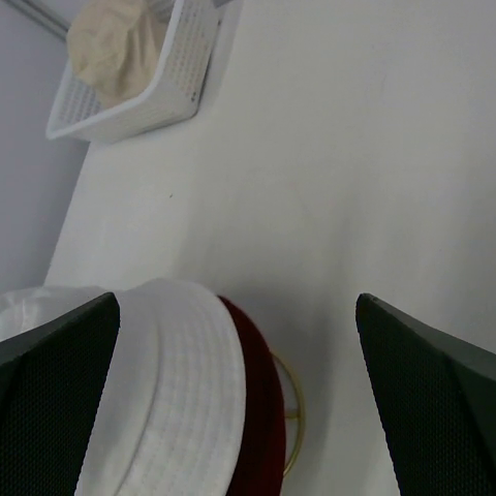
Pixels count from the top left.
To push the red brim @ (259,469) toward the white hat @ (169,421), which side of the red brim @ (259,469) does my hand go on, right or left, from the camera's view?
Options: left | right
right

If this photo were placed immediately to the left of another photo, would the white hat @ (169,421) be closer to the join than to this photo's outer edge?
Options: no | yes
no

